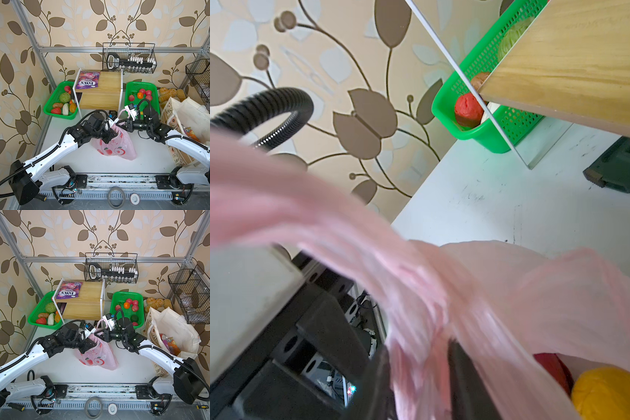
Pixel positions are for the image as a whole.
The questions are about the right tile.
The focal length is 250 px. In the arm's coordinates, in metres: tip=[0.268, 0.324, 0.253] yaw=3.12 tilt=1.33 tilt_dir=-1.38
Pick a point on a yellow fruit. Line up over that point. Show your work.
Yellow fruit: at (620, 401)
Where the gripper would land: (423, 361)
Offset right in the picture ~ 0.036 m
Offset up in the picture ~ 0.007 m, after correcting for the viewing angle (in raw pixels, the point is below the landing spot)
Picture right, in the arm's axes = (cos(yaw), sin(yaw)) = (cos(3.12), sin(3.12)) = (-1.000, 0.022)
Picture up, in the arm's axes = (-sin(yaw), cos(yaw)) = (-0.022, -1.000)
Move = offset right * picture right + offset up * picture up = 0.036 * (-1.000, 0.022) + 0.007 * (-0.022, -1.000) = (-0.036, -0.006) m
Goal = tip + move = (0.268, 0.324) + (-0.036, -0.006) = (0.232, 0.318) m
Distance to move = sqrt((-0.036)**2 + (-0.006)**2) = 0.036 m
Lined up to begin with (within 0.02 m)? 0.036 >= 0.02, so no
